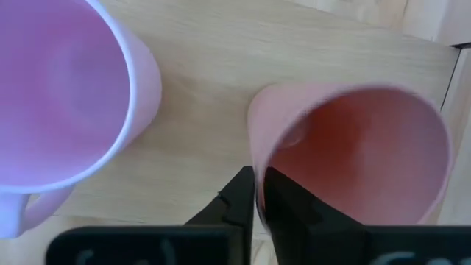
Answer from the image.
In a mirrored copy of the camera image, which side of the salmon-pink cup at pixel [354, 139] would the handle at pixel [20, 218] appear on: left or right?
right
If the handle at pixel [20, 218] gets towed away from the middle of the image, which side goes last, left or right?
right
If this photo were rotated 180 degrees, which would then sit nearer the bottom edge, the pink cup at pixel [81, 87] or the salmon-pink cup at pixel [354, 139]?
the pink cup
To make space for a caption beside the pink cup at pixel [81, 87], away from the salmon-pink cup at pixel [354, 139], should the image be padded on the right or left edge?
left
